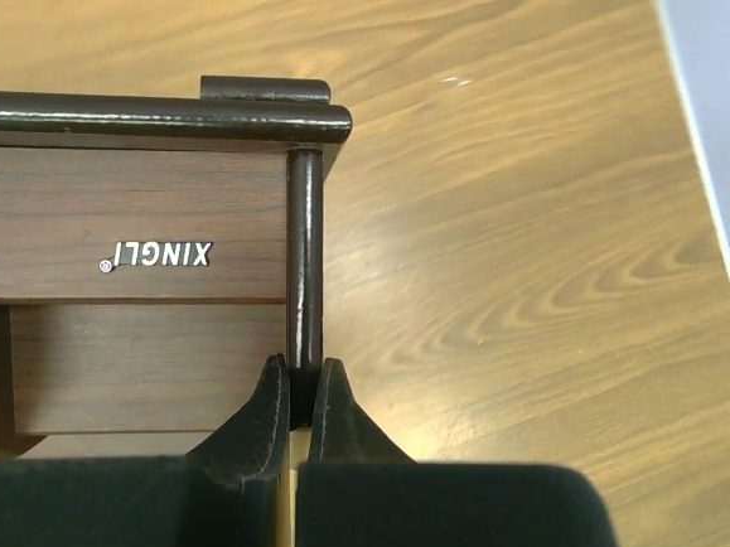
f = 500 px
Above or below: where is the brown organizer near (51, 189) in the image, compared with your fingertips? above
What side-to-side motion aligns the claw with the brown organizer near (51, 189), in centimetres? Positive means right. -6.7
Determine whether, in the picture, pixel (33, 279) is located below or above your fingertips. above
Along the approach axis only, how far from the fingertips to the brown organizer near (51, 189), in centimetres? 2.6
